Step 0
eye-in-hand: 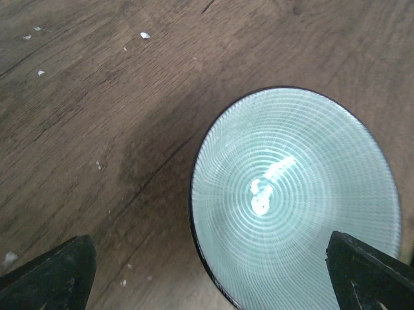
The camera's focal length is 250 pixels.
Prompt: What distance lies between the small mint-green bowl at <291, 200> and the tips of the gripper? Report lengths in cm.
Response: 8.3

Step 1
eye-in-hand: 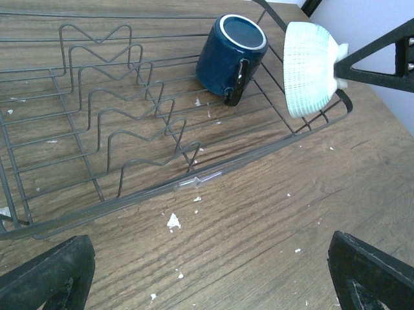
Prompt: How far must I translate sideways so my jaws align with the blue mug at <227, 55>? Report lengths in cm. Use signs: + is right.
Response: 2.4

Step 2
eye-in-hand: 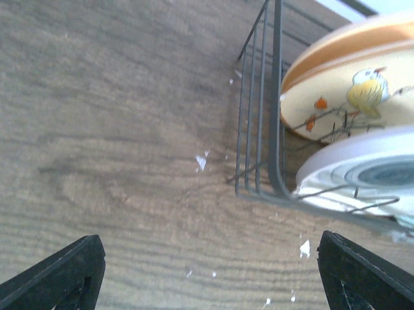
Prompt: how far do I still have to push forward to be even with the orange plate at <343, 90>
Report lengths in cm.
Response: 17.8

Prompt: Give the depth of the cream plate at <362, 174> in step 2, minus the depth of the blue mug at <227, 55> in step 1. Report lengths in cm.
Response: -11.3

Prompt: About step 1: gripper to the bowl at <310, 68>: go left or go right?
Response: right

